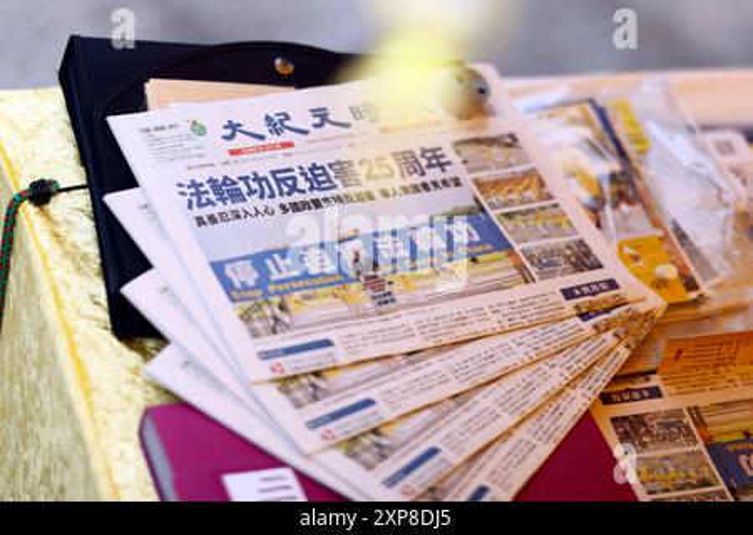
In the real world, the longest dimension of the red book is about 0.36 meters.
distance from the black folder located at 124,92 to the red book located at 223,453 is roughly 0.37 meters
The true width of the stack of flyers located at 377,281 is 0.45 meters.
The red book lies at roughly 1.10 meters from the camera.
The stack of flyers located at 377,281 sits 1.23 meters from the camera.
